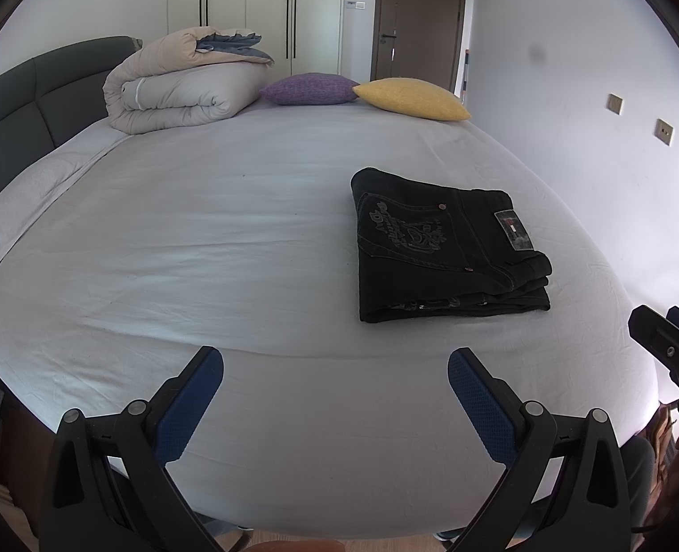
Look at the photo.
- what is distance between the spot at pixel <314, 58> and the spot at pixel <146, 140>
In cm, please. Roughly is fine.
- I get 189 centimetres.
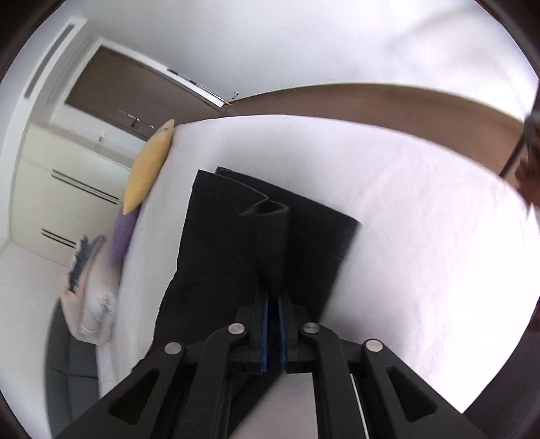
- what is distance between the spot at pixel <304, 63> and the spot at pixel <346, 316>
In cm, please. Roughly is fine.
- I get 165 centimetres.
